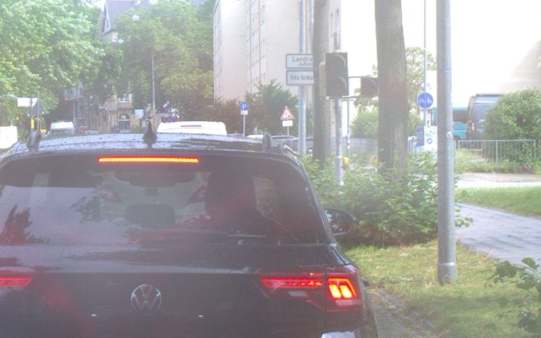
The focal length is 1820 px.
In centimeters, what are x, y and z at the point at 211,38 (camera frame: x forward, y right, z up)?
(4095, -132, 292)

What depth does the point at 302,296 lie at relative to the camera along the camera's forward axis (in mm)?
6410

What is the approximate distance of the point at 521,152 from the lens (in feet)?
204

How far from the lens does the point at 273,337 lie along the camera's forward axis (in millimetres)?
6447

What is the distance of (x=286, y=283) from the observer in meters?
6.42

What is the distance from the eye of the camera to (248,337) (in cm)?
635

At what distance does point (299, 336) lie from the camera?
250 inches

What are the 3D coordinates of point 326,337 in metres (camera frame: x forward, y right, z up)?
(6.45, 0.20, -0.59)

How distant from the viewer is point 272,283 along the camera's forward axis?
21.2 feet

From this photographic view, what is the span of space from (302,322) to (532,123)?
56.5 m

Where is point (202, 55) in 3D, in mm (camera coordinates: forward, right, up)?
(41187, -1540, 2542)

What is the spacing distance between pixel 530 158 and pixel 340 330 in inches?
2216

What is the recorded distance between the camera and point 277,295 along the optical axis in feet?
21.3

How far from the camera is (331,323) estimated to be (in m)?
6.48
